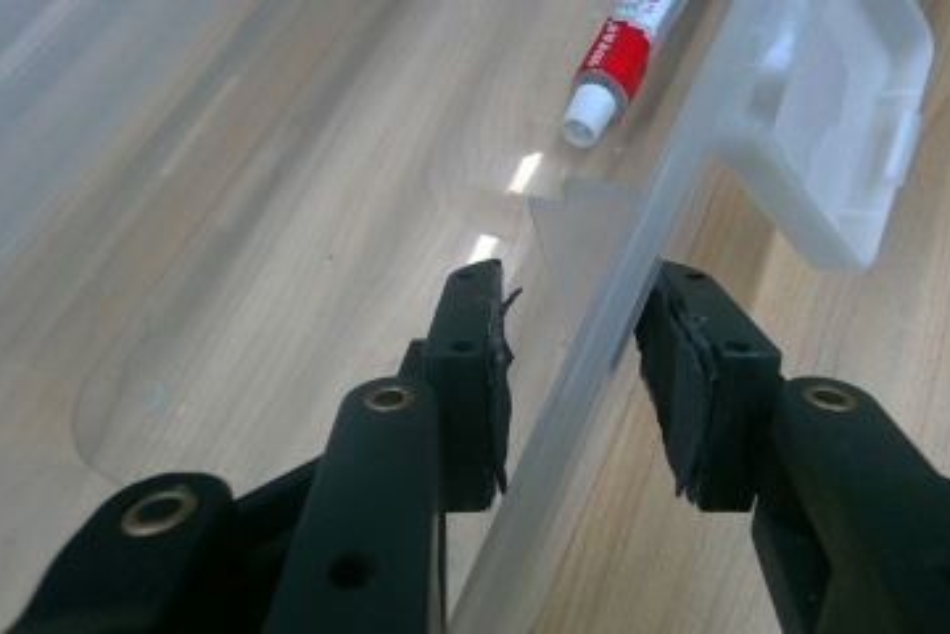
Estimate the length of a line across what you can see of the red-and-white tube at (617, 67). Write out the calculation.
Physical span ≈ 2.1 cm
Edges: (589, 53), (643, 81)
Apparent span = √((643 − 589)² + (81 − 53)²) = 61 px
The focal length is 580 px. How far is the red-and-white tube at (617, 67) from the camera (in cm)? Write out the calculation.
Depth = focal length × physical span ÷ apparent span = 580 × 2.1 ÷ 61 = 20.0 cm
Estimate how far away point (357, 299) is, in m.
0.195
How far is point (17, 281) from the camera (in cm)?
22.1
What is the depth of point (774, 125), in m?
0.096
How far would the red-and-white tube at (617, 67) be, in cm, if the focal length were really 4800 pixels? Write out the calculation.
Depth = focal length × physical span ÷ apparent span = 4800 × 2.1 ÷ 61 = 165.2 cm
